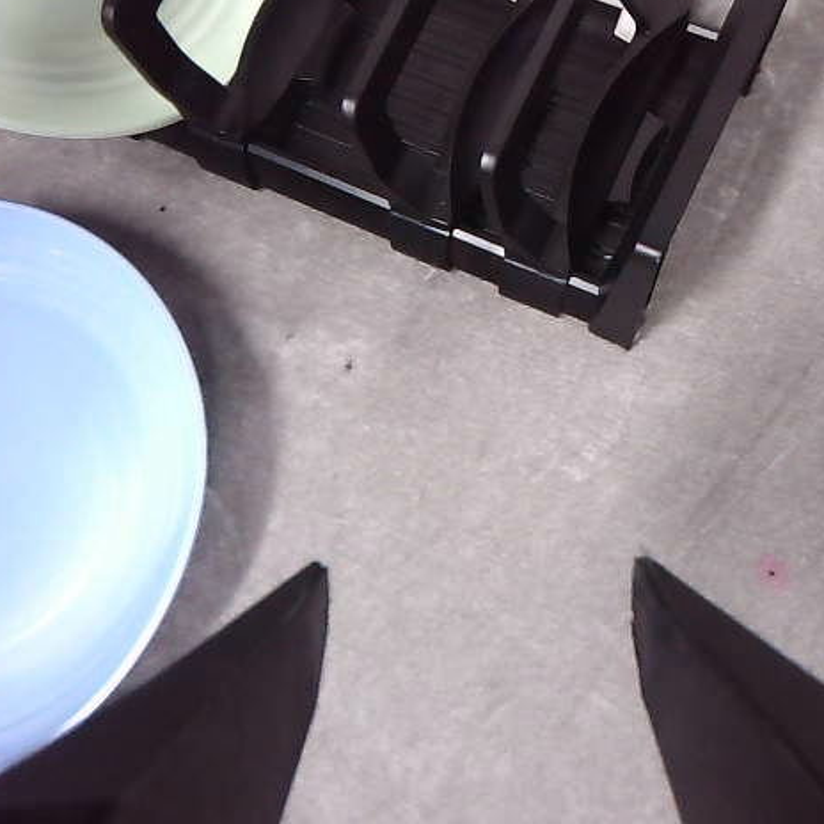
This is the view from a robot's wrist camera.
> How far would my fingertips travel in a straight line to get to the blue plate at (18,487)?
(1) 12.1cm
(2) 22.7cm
2
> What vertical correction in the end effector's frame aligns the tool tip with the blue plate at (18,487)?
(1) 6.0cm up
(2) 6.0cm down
2
